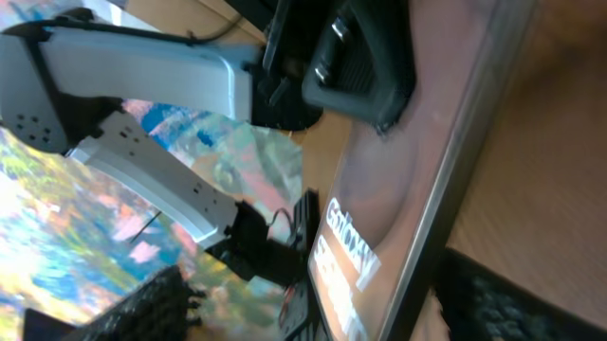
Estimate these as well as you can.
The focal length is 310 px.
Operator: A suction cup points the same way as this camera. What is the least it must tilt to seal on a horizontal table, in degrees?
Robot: approximately 74 degrees
